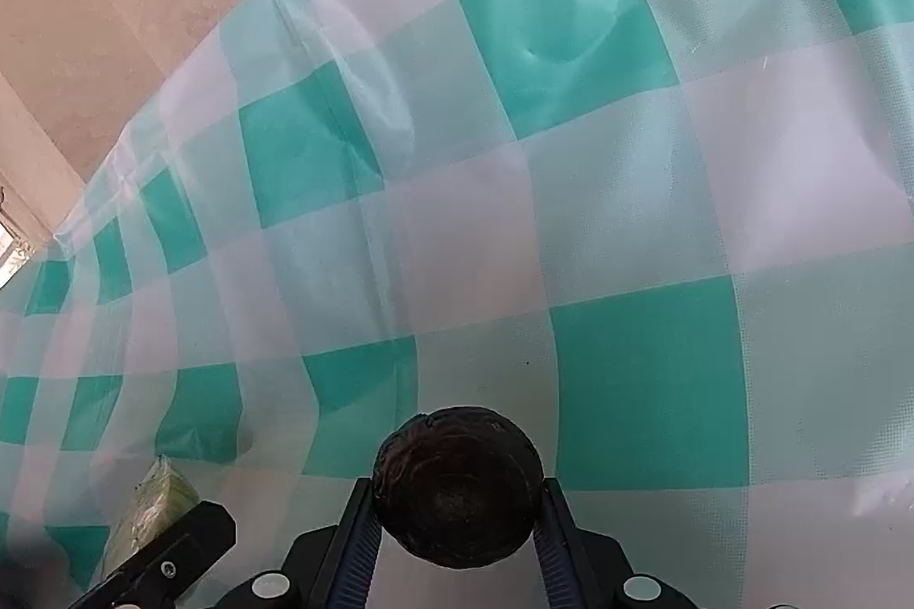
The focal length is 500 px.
1. To fix the centring error on the teal-and-white cloth near 685,155, should the camera be rotated left or right?
A: left
B: right
B
2. Should a planner that only sees the right half of the picture be able to grasp the teal-and-white cloth near 685,155?
A: yes
B: no
A
